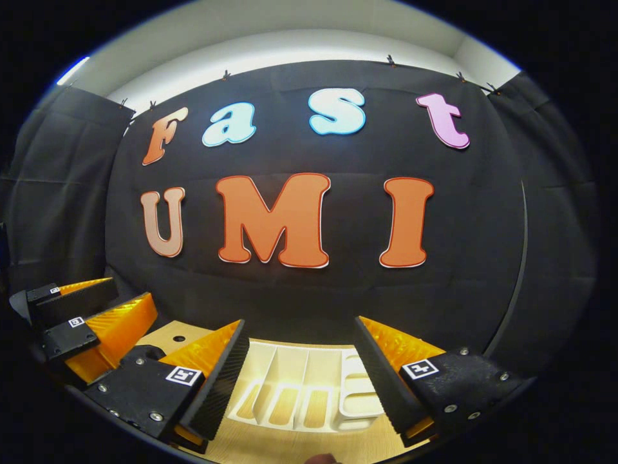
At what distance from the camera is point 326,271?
1.894ft

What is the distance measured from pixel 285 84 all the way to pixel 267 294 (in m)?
0.820

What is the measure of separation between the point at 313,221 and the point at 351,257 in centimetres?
15.4

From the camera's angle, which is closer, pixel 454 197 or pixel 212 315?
pixel 454 197

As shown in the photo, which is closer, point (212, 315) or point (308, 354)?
point (308, 354)

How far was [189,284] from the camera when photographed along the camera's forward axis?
65.1 centimetres

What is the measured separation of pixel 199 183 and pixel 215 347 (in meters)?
0.643

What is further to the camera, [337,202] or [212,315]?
[212,315]

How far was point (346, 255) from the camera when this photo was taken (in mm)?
562

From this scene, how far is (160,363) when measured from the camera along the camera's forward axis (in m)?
0.059

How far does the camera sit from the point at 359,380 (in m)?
0.311

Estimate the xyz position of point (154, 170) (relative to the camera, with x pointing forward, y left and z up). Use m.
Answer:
(0.630, 0.621, 0.293)

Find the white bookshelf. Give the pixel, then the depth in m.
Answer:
[304,386], 0.403 m

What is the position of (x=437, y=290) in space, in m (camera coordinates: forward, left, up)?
(0.548, -0.419, -0.207)

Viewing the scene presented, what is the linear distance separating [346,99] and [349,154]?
0.234 m

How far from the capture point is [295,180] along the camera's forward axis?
550mm

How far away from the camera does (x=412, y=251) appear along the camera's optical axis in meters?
0.534

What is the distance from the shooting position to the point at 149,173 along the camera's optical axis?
0.634 m
